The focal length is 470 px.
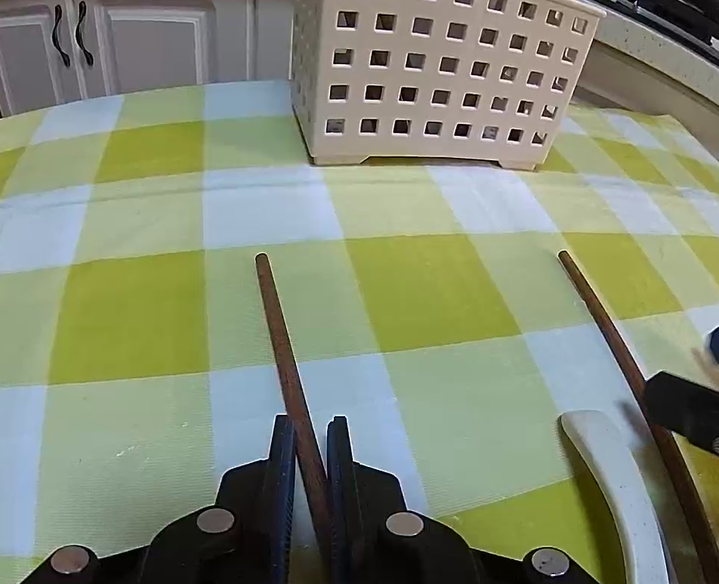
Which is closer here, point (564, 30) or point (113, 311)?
point (113, 311)

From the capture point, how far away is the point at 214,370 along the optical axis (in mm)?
139

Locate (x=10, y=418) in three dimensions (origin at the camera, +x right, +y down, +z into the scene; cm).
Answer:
(-11.0, 3.9, 11.3)

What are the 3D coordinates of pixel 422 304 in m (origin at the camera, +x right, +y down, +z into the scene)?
(0.023, 0.005, 0.171)

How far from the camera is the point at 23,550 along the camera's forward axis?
8.8 centimetres

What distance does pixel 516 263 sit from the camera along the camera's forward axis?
197 mm

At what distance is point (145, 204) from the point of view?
0.19m

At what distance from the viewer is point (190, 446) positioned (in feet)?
0.40

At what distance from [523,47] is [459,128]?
0.06m

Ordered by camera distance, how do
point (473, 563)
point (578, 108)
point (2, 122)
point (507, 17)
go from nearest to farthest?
point (473, 563), point (507, 17), point (2, 122), point (578, 108)

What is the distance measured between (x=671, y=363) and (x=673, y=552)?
0.284 ft

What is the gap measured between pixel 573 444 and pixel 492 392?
34 millimetres

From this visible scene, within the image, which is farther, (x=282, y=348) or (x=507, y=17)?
(x=507, y=17)

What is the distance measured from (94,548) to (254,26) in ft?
2.08

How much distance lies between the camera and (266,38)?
559 mm

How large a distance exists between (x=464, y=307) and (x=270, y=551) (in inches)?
4.85

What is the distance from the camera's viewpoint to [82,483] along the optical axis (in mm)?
106

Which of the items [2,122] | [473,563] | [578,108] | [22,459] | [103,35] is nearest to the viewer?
[473,563]

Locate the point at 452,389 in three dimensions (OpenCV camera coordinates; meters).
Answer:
(0.031, 0.031, 0.148)

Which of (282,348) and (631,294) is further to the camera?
(631,294)

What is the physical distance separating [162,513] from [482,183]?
213 millimetres

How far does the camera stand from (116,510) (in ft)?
0.34

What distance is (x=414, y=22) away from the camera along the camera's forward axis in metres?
0.18
